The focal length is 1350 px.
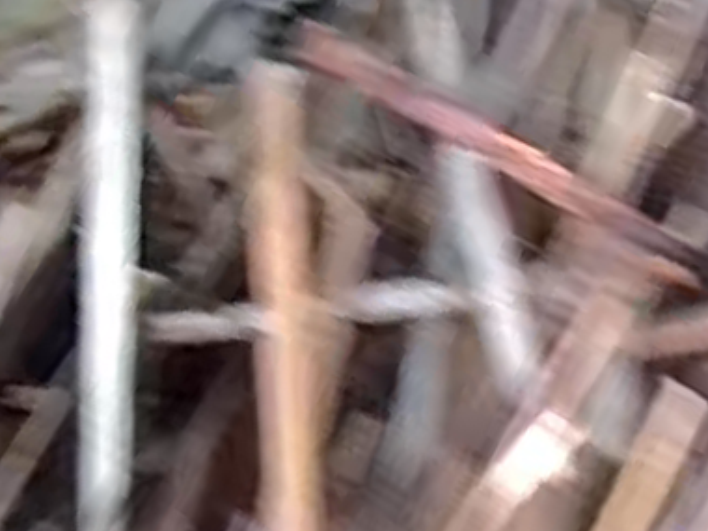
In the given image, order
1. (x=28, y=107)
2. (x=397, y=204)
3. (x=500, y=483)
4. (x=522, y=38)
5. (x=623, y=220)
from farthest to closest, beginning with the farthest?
1. (x=28, y=107)
2. (x=522, y=38)
3. (x=397, y=204)
4. (x=623, y=220)
5. (x=500, y=483)

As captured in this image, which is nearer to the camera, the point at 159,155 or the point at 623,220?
the point at 623,220

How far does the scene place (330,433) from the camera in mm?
690

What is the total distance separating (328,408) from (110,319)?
121mm

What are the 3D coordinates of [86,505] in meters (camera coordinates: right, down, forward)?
(-0.132, 0.119, 0.667)

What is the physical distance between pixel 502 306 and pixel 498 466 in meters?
0.090

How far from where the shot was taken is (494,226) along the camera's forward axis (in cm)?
68.4

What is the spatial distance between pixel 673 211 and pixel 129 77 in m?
0.331

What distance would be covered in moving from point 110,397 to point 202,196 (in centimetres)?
23.9

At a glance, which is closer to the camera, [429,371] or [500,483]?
[500,483]

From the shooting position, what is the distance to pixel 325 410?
677 mm

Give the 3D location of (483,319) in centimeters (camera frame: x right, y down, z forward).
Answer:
(6.4, 2.7, 67.1)

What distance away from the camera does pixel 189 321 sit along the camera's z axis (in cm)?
76.6

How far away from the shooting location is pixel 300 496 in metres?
0.637

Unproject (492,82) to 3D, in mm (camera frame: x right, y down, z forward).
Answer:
(82, -109, 809)

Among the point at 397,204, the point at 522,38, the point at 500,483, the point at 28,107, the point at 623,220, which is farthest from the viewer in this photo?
the point at 28,107

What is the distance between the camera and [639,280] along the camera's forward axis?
0.673m

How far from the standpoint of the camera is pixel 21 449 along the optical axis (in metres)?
0.716

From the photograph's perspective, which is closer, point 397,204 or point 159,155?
point 397,204

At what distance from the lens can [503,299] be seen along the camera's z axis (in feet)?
2.189

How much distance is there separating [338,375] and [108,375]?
11.6cm

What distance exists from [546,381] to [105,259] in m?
0.238

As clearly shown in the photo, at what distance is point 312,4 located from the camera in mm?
1688
